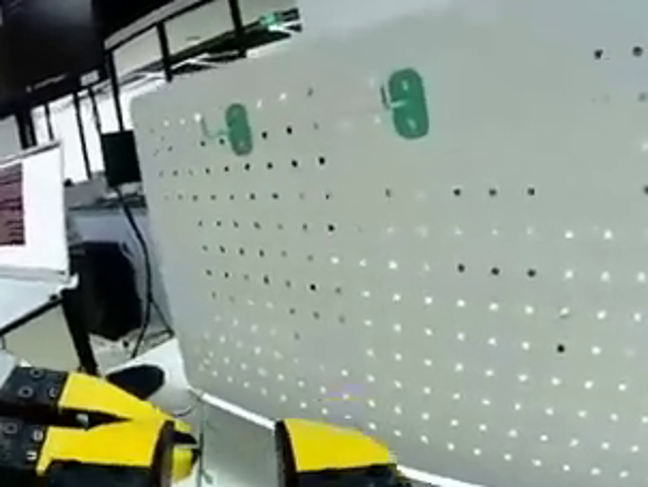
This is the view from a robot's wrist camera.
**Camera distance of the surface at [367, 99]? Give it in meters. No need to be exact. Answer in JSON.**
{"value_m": 0.30}

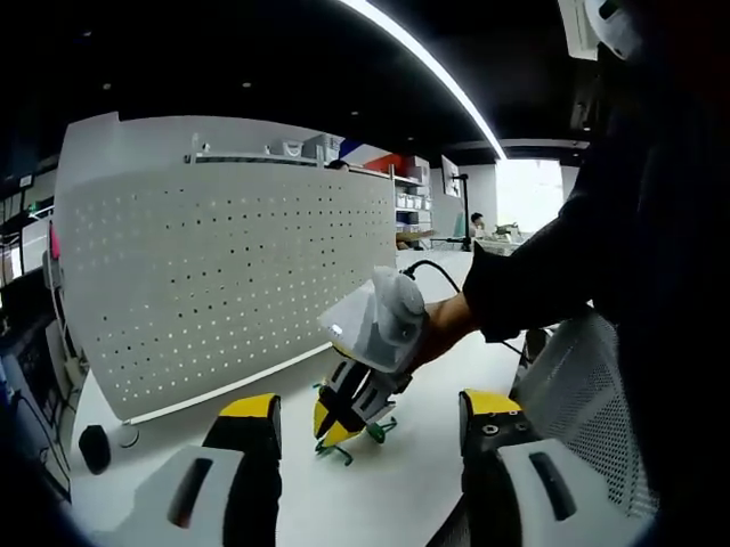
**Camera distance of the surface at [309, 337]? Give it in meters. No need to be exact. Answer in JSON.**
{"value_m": 0.47}

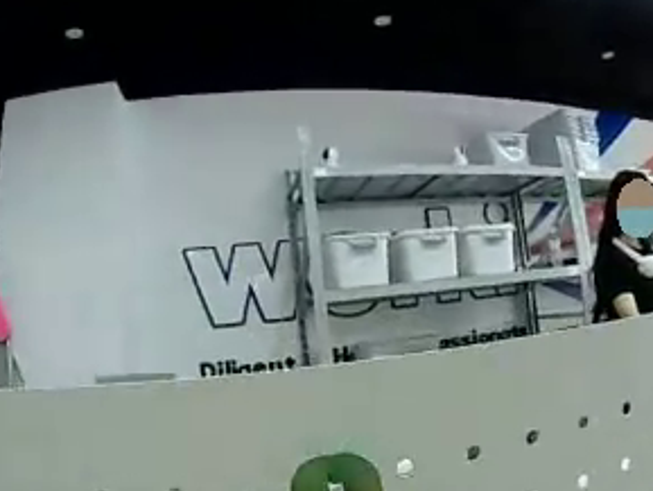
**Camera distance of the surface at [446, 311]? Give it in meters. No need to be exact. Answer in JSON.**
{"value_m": 2.86}

